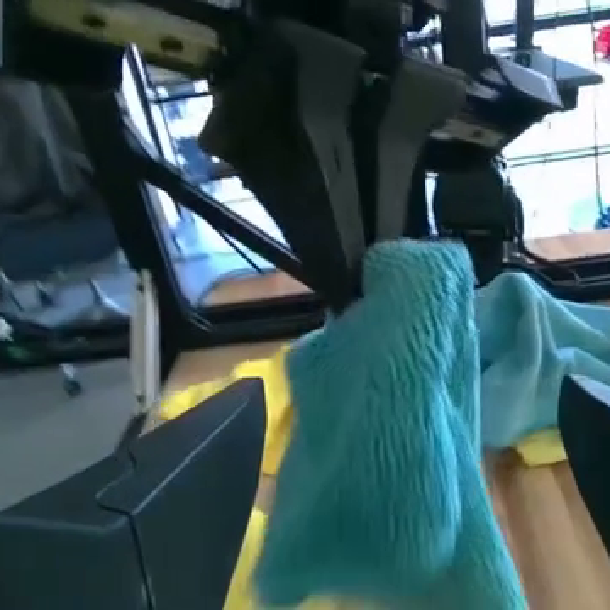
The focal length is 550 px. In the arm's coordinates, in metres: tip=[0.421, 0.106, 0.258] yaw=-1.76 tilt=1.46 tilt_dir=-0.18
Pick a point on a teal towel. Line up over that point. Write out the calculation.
Teal towel: pixel (399, 422)
Going straight down, the gripper lands at: (430, 475)
Error right in the picture ≈ -0.006 m
Error up in the picture ≈ 0.008 m
Picture right, in the arm's axes = (cos(yaw), sin(yaw)) = (cos(-1.76), sin(-1.76)) = (-0.188, -0.982)
Picture up, in the arm's axes = (-sin(yaw), cos(yaw)) = (0.982, -0.188)
Move = error right × picture right + error up × picture up = -0.006 × (-0.188, -0.982) + 0.008 × (0.982, -0.188) = (0.009, 0.004) m
New position = tip + move = (0.421, 0.106) + (0.009, 0.004) = (0.430, 0.110) m
Length of the move = √(0.009² + 0.004²) = 0.010 m
Lined up before the move (within 0.02 m)? 0.010 < 0.02, so yes
